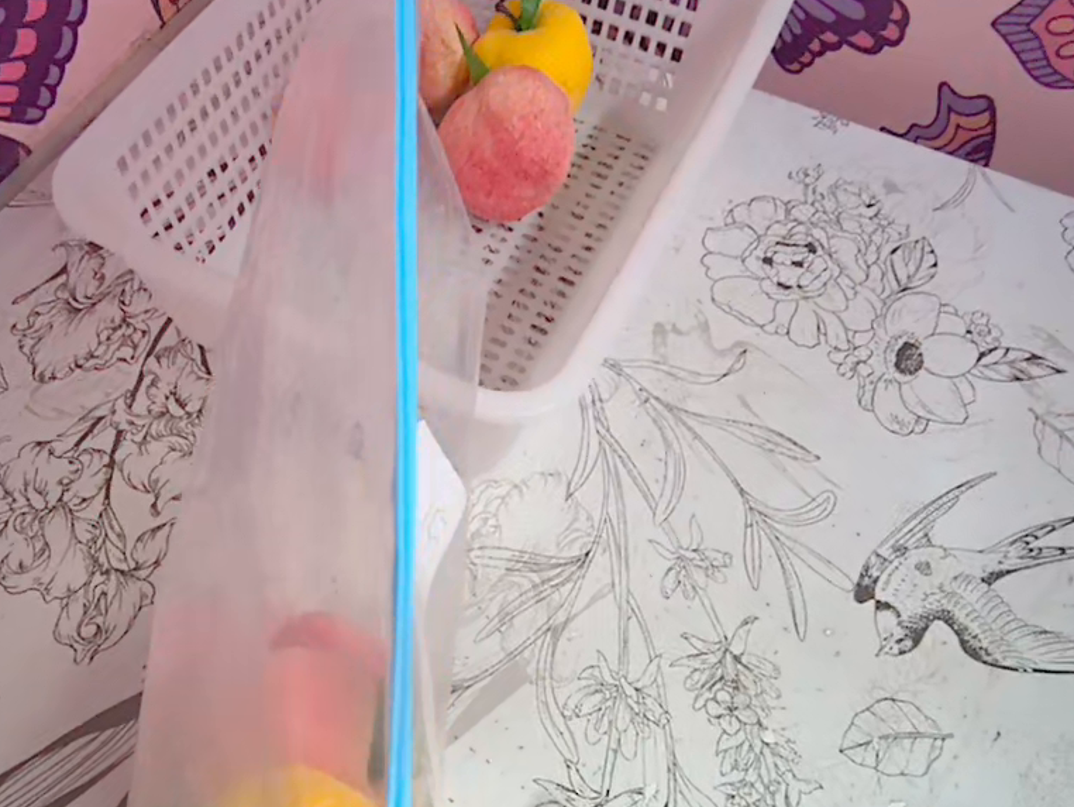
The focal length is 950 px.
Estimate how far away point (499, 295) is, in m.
0.53
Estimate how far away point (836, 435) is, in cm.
49.4
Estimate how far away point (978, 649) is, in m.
0.43
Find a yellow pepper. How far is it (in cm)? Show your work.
Location: (540, 34)
Edge pixels: (499, 8), (593, 69)
Size in the image = sqrt((593 - 499)^2 + (69 - 8)^2) = 112 px
True size: about 6.4 cm
Distance = focal length * true size / size in the image = 950 * 6.4 / 112 = 54.3 cm
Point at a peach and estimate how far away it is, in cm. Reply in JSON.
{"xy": [510, 117], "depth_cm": 50.0}
